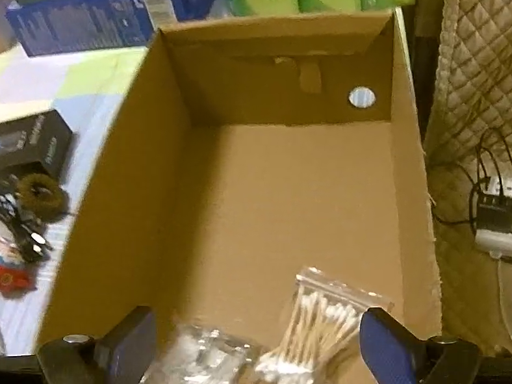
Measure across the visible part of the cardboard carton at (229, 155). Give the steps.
Physical size: about 26.4 cm
Edges: (222, 20), (239, 336)
Size in the image = sqrt((239 - 222)^2 + (336 - 20)^2) = 316 px
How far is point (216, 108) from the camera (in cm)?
48.3
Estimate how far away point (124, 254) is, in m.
0.351
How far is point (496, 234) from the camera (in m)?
0.700
